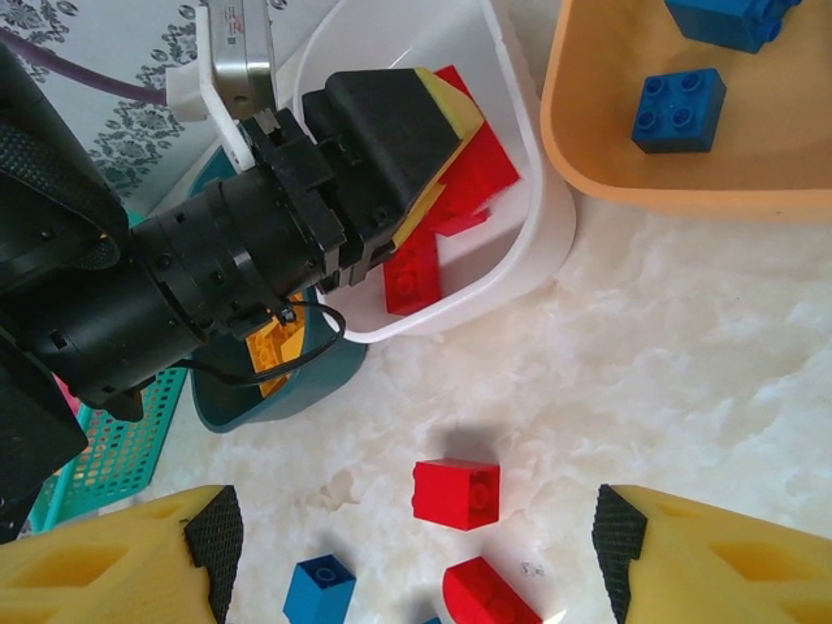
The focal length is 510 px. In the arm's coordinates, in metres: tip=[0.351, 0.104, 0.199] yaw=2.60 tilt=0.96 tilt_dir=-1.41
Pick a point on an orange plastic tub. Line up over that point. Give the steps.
Orange plastic tub: at (767, 169)
Going straight down, the gripper lands at: (701, 461)
Offset right in the image: about 0.043 m
Offset up in the image: about 0.125 m
Image right, in the arm's axes = (cos(yaw), sin(yaw)) = (cos(2.60), sin(2.60)) = (-0.857, 0.516)
Image up, in the arm's axes = (-sin(yaw), cos(yaw)) = (-0.516, -0.857)
Move = offset right * image right + offset up * image up = 0.043 * (-0.857, 0.516) + 0.125 * (-0.516, -0.857) = (-0.101, -0.085) m
Goal = tip + move = (0.351, 0.104) + (-0.101, -0.085) = (0.250, 0.019) m
Distance to move = sqrt((-0.101)^2 + (-0.085)^2) = 0.132 m
Lined up already (within 0.02 m)? 0.132 >= 0.02, so no
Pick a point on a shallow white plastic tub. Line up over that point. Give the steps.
Shallow white plastic tub: at (380, 39)
Going straight down, the gripper lands at: (701, 461)
Offset right in the image: about -0.169 m
Offset up in the image: about 0.297 m
Image right, in the arm's axes = (cos(yaw), sin(yaw)) = (cos(2.60), sin(2.60)) = (-0.857, 0.516)
Image up, in the arm's axes = (-sin(yaw), cos(yaw)) = (-0.516, -0.857)
Move = offset right * image right + offset up * image up = -0.169 * (-0.857, 0.516) + 0.297 * (-0.516, -0.857) = (-0.008, -0.342) m
Goal = tip + move = (0.351, 0.104) + (-0.008, -0.342) = (0.343, -0.238) m
Distance to move = sqrt((-0.008)^2 + (-0.342)^2) = 0.342 m
Lined up already (within 0.02 m)? 0.342 >= 0.02, so no
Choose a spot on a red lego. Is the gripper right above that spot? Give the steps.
Red lego: at (455, 493)
Going straight down, the gripper lands at: (701, 461)
Offset right in the image: about -0.115 m
Offset up in the image: about -0.018 m
Image right, in the arm's axes = (cos(yaw), sin(yaw)) = (cos(2.60), sin(2.60)) = (-0.857, 0.516)
Image up, in the arm's axes = (-sin(yaw), cos(yaw)) = (-0.516, -0.857)
Move = offset right * image right + offset up * image up = -0.115 * (-0.857, 0.516) + (-0.018) * (-0.516, -0.857) = (0.108, -0.044) m
Goal = tip + move = (0.351, 0.104) + (0.108, -0.044) = (0.459, 0.060) m
Distance to move = sqrt(0.108^2 + (-0.044)^2) = 0.117 m
Lined up (within 0.02 m)? 0.117 >= 0.02, so no
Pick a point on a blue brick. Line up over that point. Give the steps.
Blue brick: at (680, 107)
Going straight down, the gripper lands at: (701, 461)
Offset right in the image: about 0.018 m, after correcting for the viewing angle (in raw pixels, the point is left of the landing spot)
Offset up in the image: about 0.157 m
Image right, in the arm's axes = (cos(yaw), sin(yaw)) = (cos(2.60), sin(2.60)) = (-0.857, 0.516)
Image up, in the arm's axes = (-sin(yaw), cos(yaw)) = (-0.516, -0.857)
Move = offset right * image right + offset up * image up = 0.018 * (-0.857, 0.516) + 0.157 * (-0.516, -0.857) = (-0.096, -0.125) m
Goal = tip + move = (0.351, 0.104) + (-0.096, -0.125) = (0.255, -0.021) m
Distance to move = sqrt((-0.096)^2 + (-0.125)^2) = 0.158 m
Lined up already (within 0.02 m)? 0.158 >= 0.02, so no
